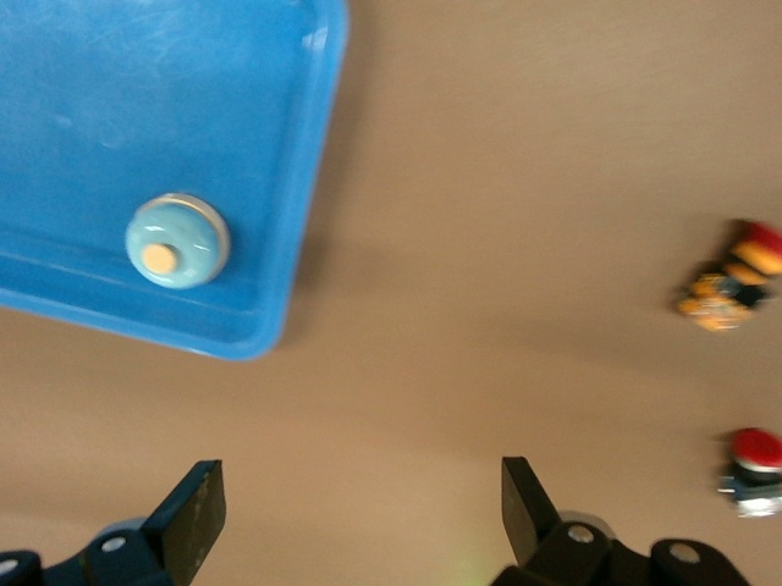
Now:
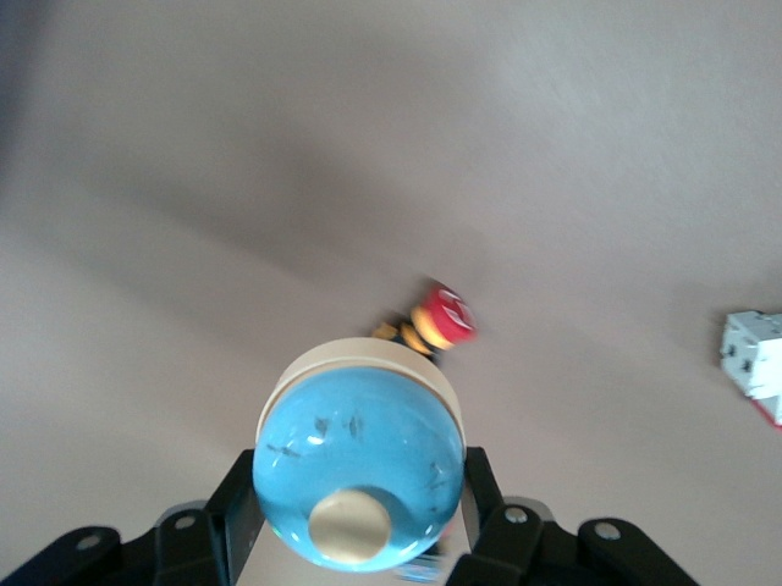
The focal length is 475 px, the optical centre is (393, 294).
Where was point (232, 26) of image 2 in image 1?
[540, 54]
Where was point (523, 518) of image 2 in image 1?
on the gripper
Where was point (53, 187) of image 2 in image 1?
[377, 255]
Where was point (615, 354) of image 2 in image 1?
out of view
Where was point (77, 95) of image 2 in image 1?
[398, 165]
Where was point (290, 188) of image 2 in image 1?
[601, 180]
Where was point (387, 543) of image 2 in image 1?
moved
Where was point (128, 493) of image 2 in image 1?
[454, 523]
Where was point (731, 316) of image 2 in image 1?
out of view
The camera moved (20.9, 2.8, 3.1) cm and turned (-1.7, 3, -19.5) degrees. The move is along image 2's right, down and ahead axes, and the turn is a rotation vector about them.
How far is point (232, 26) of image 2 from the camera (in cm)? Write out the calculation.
In image 1: (540, 54)
Lens distortion: small
Corrected for the turn = (540, 54) rotated by (1.7, -3, 19.5) degrees = (589, 100)
Shift in x = 589 - 232 = 357 px
Pixels from centre = 589 - 393 = 196 px
Depth = (focal length * move right - pixels from centre * move ahead) / shift = (475 * 20.9 - 196 * 3.1) / 357 = (9927.5 - 607.6) / 357 = 9319.9 / 357 = 26.1 cm
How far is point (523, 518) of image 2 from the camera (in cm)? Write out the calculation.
In image 1: it moves with the camera, so can't triangulate
Estimated depth ~ 11.0 cm
